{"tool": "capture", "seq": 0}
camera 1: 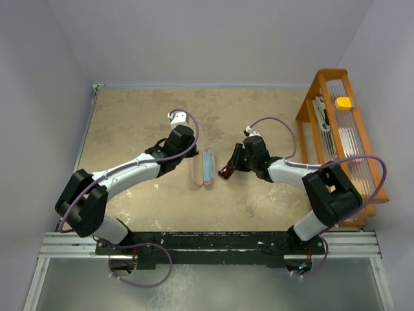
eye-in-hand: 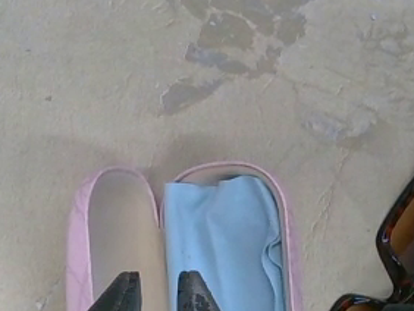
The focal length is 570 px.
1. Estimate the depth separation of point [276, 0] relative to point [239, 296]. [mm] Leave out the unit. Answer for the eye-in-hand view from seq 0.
56
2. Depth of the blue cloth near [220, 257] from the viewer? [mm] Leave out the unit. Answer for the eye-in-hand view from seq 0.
248
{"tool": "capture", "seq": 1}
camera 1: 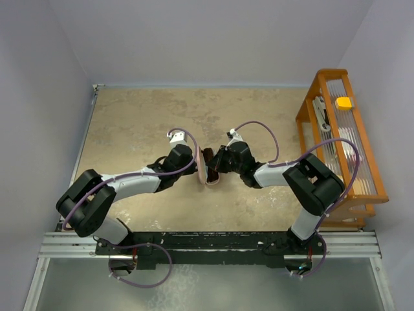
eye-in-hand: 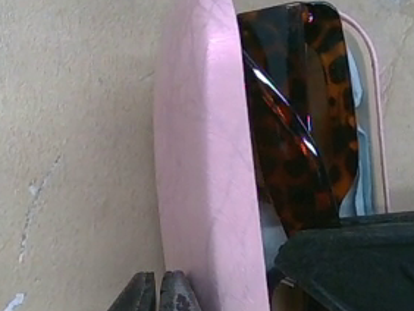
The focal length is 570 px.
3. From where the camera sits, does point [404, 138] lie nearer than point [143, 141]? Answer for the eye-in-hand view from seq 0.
No
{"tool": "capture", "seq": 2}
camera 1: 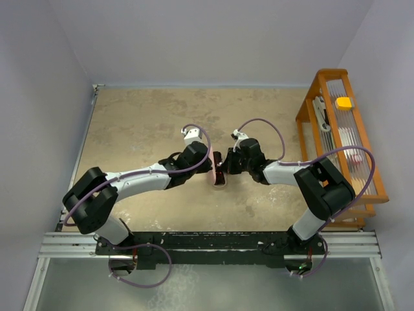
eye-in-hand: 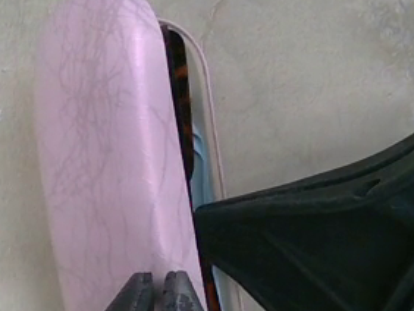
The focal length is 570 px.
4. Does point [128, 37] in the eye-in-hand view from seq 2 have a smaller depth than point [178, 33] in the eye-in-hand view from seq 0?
Yes
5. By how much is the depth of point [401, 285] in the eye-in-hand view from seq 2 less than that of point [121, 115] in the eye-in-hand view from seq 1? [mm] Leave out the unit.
30
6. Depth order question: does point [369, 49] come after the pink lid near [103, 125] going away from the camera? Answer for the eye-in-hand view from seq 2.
Yes
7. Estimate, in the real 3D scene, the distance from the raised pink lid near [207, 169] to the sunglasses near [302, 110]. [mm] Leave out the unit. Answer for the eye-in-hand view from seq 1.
46
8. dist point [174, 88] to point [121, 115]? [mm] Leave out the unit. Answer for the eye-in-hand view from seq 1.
48
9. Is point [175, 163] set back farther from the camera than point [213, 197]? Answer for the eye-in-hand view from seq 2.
No
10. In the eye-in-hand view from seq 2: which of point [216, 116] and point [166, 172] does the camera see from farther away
point [216, 116]
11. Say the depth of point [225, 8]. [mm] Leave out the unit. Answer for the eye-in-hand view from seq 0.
290
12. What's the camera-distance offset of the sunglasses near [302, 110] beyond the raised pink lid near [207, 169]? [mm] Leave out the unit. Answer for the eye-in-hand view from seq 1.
32
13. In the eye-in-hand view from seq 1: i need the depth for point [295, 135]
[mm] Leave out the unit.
168
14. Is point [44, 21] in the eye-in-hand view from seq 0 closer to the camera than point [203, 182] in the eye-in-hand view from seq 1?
No
